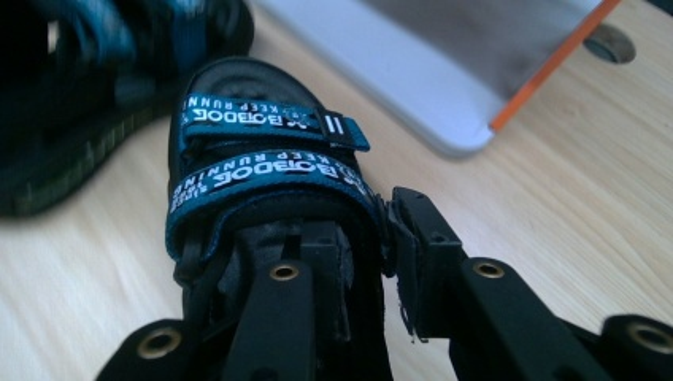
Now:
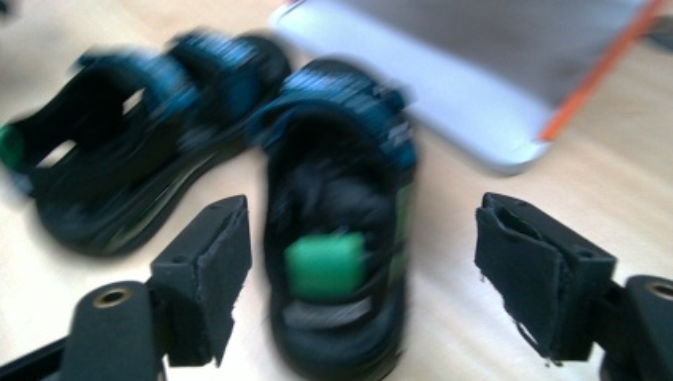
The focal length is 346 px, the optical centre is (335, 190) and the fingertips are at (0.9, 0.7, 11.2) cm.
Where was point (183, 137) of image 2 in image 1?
[117, 85]
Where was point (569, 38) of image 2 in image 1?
[524, 34]
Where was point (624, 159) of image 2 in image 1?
[558, 153]
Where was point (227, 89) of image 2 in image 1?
[176, 35]
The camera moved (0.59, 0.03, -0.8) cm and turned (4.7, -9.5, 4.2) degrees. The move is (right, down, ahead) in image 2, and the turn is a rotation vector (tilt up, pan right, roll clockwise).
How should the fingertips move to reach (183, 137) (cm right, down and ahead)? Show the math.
Same point in image 1: (117, 85)
Lens distortion: small
Corrected for the turn = (117, 85) rotated by (-4.7, 9.5, -4.2) degrees = (188, 135)
Shift in x = 188 − 183 = 5 px, too small to triangulate
Estimated depth ≈ 20.4 cm
Right of the camera = (x − centre x) × depth ÷ focal length = (183 − 335) × 20.4 ÷ 346 = -9.0 cm
Down from the camera = (y − centre y) × depth ÷ focal length = (137 − 190) × 20.4 ÷ 346 = -3.1 cm
From the fingertips = (right, down, depth) − fingertips = (-9.0, -3.1, 20.4) − (0.9, 0.7, 11.2) = (-9.9, -3.8, 9.2) cm
Between the fingers? no
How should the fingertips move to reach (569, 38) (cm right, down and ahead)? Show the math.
Same point in image 1: (524, 34)
Lens distortion: small
Corrected for the turn = (524, 34) rotated by (-4.7, 9.5, -4.2) degrees = (585, 36)
Shift in x = 585 − 569 = 16 px
Pixels from centre = 585 − 335 = 250 px
Depth = (focal length × move right − pixels from centre × move ahead) ÷ shift = (346 × 0.59 − 250 × (-0.8)) ÷ 16 = (204.14 − (-200)) ÷ 16 = 404.14 ÷ 16 = 25.3 cm
Right of the camera ≈ 17.3 cm
Down from the camera ≈ -11.1 cm
From the fingertips = (right, down, depth) − fingertips = (17.3, -11.1, 25.3) − (0.9, 0.7, 11.2) = (16.4, -11.8, 14.1) cm
Between the fingers? no
